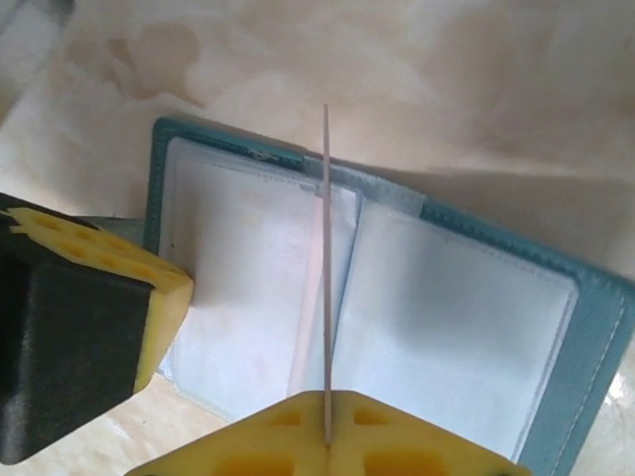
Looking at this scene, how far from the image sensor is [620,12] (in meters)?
0.120

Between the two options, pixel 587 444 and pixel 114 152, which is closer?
pixel 587 444

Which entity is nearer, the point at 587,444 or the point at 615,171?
the point at 615,171

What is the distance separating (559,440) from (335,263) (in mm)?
85

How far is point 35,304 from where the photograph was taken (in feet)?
0.410

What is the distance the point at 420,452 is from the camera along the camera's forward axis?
71 millimetres

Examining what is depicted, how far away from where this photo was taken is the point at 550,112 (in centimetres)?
13.3

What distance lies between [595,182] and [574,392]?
0.202 feet

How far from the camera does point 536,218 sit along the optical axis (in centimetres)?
14.2

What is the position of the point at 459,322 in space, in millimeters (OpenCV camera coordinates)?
(43, 25, 158)

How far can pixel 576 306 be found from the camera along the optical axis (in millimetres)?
143

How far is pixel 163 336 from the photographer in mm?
163

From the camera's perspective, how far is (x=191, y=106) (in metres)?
0.178

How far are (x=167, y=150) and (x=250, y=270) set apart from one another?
0.051 metres

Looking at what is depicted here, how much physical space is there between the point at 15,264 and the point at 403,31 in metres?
0.115

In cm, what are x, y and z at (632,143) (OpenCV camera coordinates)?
(7.8, -2.3, 12.7)

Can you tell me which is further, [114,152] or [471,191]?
[114,152]

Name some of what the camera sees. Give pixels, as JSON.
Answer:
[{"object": "thin pale sheet", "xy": [327, 242]}]
